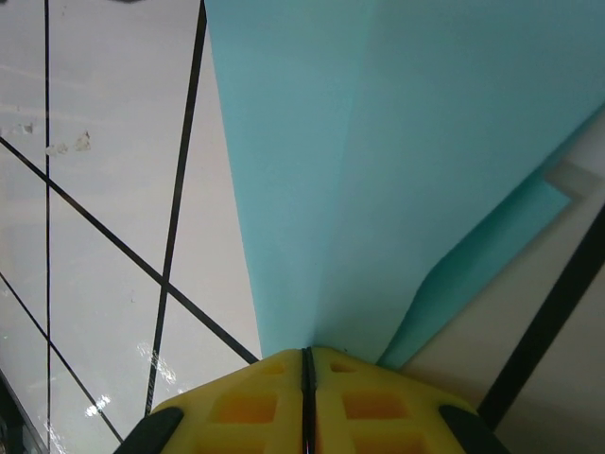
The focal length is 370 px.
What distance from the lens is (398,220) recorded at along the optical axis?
7.4 centimetres

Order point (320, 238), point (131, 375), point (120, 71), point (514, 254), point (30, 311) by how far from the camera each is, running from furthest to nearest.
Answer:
point (30, 311)
point (131, 375)
point (120, 71)
point (320, 238)
point (514, 254)

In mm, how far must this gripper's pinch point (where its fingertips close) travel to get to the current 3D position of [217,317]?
37

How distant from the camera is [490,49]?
0.194 feet

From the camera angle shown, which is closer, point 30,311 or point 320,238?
point 320,238

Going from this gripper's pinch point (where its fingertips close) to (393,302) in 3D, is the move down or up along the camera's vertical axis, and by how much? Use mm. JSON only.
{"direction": "up", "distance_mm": 20}

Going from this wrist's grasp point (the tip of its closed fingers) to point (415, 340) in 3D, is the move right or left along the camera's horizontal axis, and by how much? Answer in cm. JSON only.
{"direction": "right", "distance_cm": 2.1}

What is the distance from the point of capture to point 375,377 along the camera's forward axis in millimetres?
73

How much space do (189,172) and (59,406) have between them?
8.09 inches

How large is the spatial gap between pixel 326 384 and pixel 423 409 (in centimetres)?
1.8

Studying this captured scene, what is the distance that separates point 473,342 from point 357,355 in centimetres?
2.6

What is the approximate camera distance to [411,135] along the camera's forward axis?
0.228 ft

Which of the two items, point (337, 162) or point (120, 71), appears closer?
point (337, 162)

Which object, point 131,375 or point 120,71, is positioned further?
point 131,375

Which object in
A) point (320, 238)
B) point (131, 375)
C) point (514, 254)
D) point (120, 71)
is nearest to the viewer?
point (514, 254)

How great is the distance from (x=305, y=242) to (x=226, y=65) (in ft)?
0.165

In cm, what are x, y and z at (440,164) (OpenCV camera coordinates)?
(2.5, -1.2, 6.7)

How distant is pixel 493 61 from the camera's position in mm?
59

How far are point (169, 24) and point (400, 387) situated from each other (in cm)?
11.2

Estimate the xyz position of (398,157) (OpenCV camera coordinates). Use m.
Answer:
(0.018, -0.014, 0.072)

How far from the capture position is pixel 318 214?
86mm

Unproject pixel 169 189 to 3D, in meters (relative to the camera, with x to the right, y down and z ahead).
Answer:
(-0.043, -0.013, 0.120)

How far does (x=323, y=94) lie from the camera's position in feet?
0.262

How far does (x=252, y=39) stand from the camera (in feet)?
0.293

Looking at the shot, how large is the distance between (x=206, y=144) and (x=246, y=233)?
2.8 centimetres

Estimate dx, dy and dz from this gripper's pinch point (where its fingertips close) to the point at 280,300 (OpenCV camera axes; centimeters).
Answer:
(-0.8, -1.6, 0.4)

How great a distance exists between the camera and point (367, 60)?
0.237 ft
